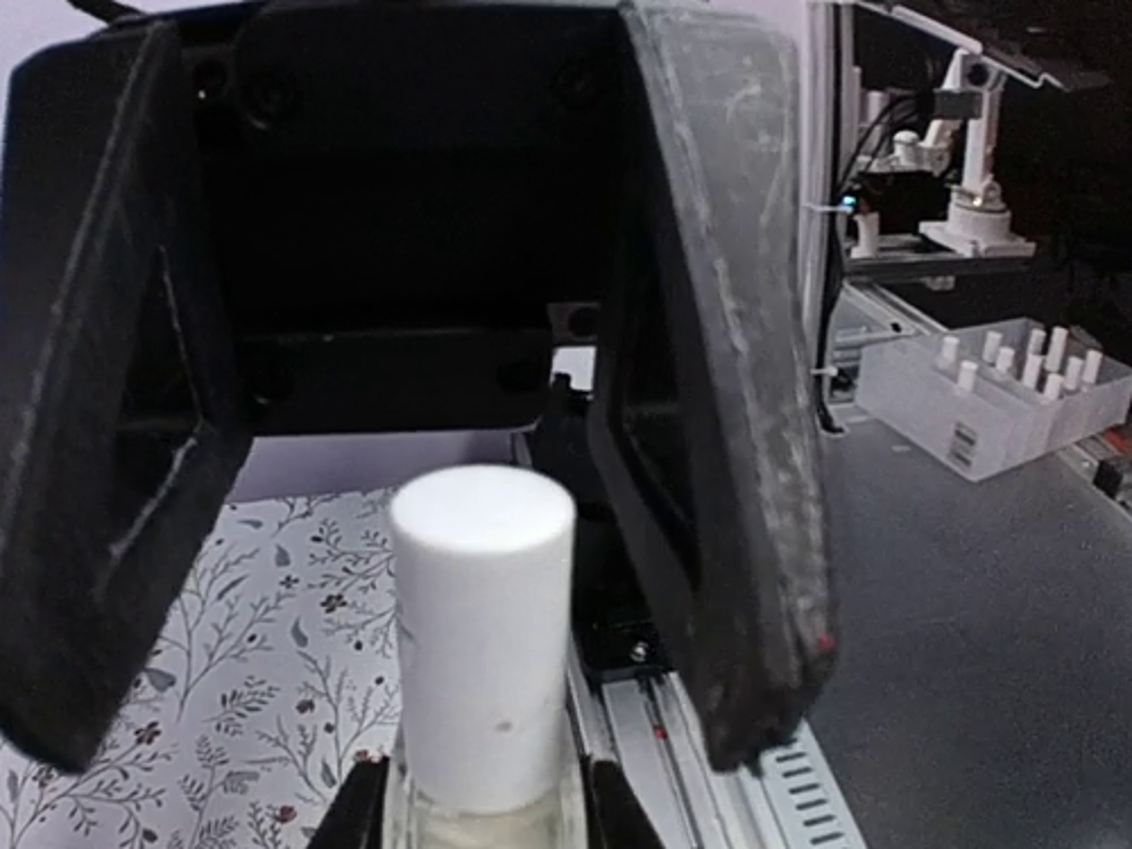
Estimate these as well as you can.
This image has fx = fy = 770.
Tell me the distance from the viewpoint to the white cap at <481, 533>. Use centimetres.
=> 5.8
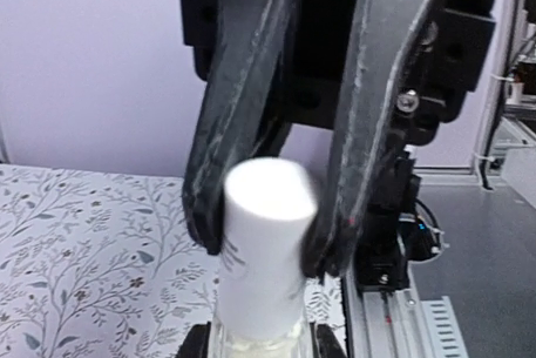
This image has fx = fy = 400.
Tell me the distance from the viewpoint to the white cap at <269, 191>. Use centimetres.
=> 6.2
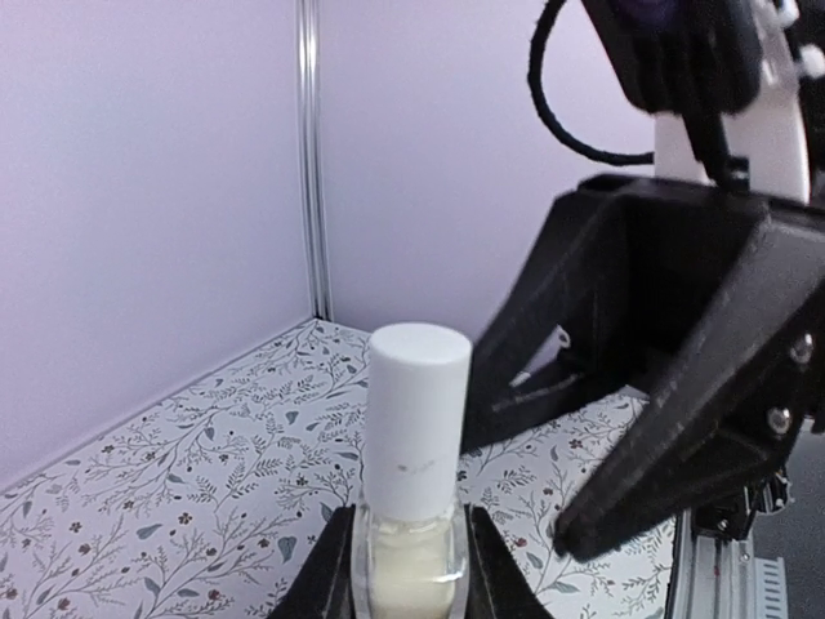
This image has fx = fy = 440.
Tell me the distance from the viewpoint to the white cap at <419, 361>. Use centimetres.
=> 5.9
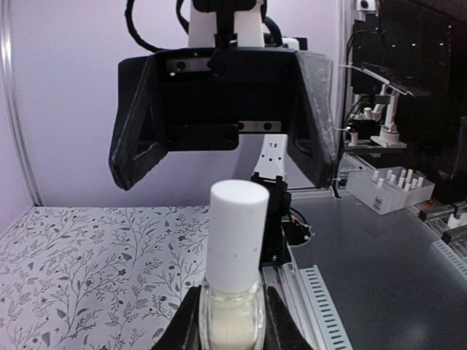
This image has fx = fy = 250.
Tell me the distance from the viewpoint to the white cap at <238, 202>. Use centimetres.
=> 5.9
